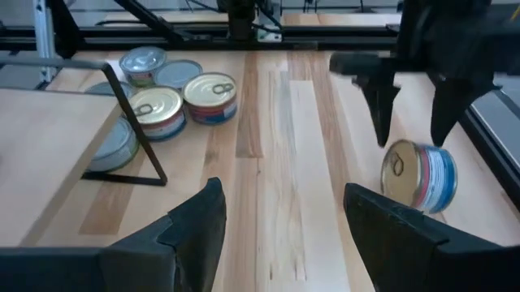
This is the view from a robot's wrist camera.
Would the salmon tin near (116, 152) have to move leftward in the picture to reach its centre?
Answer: no
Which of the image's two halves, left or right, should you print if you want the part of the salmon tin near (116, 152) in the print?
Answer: left
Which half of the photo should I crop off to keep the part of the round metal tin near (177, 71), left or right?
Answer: right
